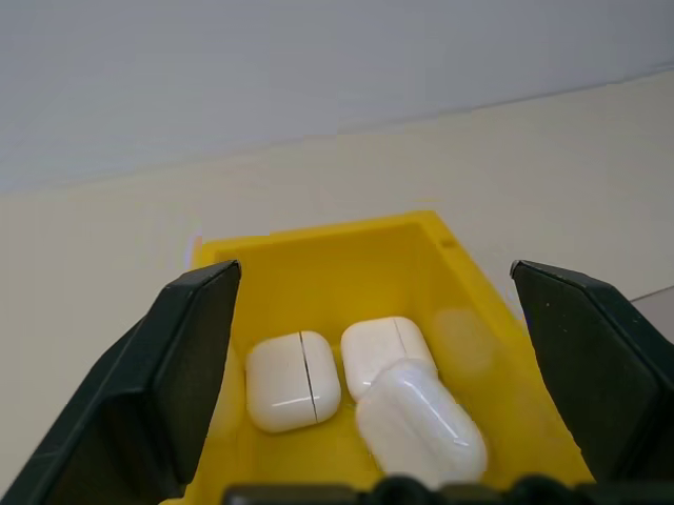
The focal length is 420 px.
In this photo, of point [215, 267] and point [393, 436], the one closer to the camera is point [215, 267].
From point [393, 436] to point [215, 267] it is 4.6 in.
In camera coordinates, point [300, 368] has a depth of 7.9 in.
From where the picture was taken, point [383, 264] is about 8.3 in away.
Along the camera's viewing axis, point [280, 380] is 7.7 in out.
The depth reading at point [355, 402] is 8.2 in.
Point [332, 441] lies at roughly 7.7 in from the camera.
